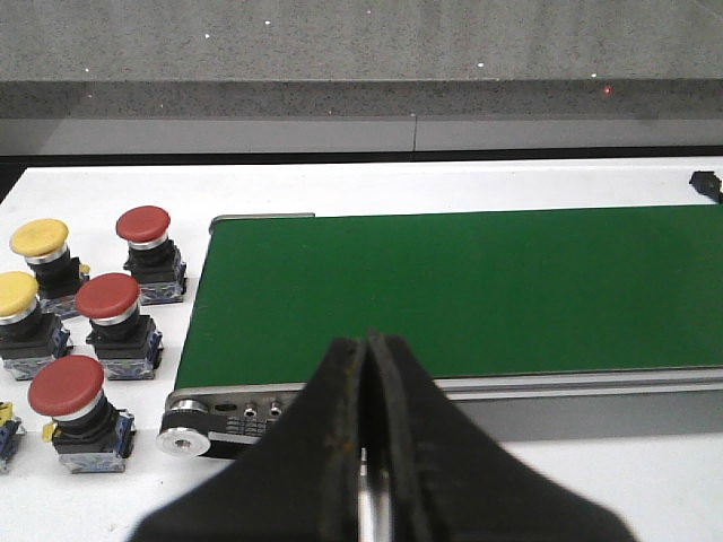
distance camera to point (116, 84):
53.7cm
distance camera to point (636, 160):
60.6cm
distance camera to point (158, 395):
38.4cm
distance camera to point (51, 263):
40.0cm
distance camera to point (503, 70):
55.4cm
